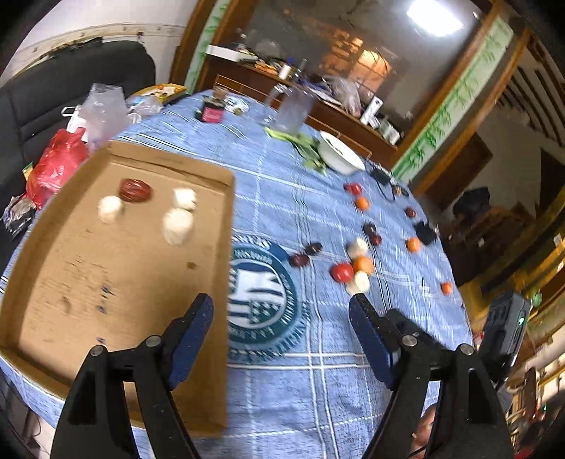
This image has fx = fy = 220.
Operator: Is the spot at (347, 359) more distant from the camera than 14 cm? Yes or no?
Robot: Yes
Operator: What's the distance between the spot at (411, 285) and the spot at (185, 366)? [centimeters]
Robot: 42.8 cm
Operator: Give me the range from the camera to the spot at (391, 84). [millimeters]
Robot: 879 mm
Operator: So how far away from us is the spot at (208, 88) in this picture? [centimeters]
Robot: 102.9 cm
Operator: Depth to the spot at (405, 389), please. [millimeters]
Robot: 46 mm
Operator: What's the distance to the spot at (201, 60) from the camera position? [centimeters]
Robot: 101.0 cm
